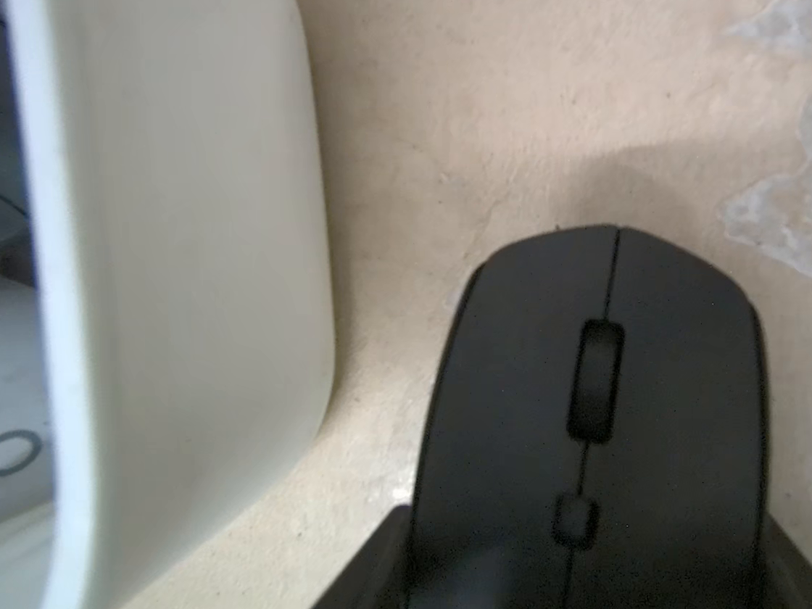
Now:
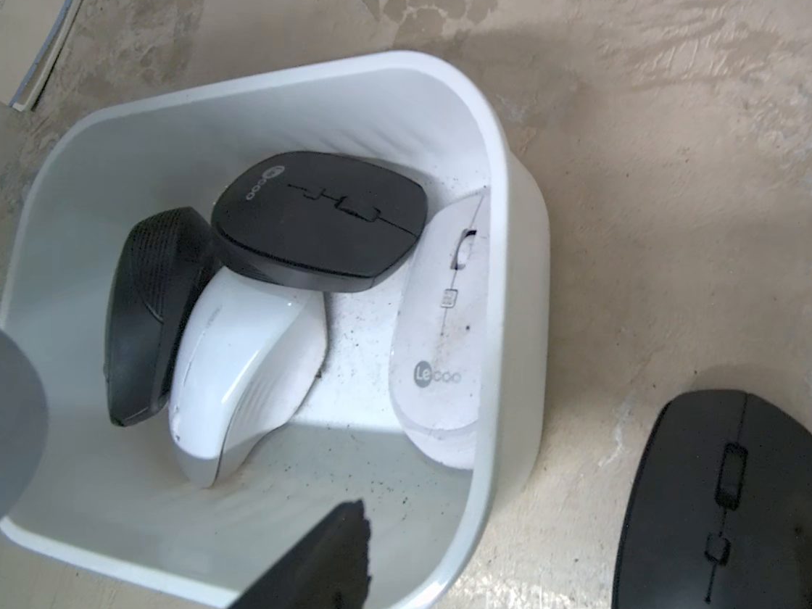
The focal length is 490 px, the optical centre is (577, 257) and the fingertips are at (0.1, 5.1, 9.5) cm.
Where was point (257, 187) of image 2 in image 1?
out of view
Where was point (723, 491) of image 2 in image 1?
[581, 413]
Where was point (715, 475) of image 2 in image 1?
[567, 384]
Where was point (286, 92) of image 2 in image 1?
out of view
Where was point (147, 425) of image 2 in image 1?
out of view
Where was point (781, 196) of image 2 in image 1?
out of view
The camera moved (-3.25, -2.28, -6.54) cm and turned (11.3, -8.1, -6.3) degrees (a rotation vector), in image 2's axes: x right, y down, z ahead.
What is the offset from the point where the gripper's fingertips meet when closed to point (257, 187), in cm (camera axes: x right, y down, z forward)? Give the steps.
Same point in image 1: out of view, so can't triangulate
Depth ≈ 21.0 cm
Right of the camera ≈ -13.8 cm
Down from the camera ≈ -2.8 cm
From the fingertips = (right, down, depth) - fingertips = (-13.8, -2.8, 21.0) - (0.1, 5.1, 9.5) = (-13.9, -7.9, 11.5) cm
Would the fingertips close on that exact spot? no
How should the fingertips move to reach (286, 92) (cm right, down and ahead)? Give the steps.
Same point in image 1: out of view, so can't triangulate
Depth ≈ 18.6 cm
Right of the camera ≈ -11.1 cm
Down from the camera ≈ -5.9 cm
From the fingertips = (right, down, depth) - fingertips = (-11.1, -5.9, 18.6) - (0.1, 5.1, 9.5) = (-11.2, -11.0, 9.1) cm
Would the fingertips close on that exact spot? no
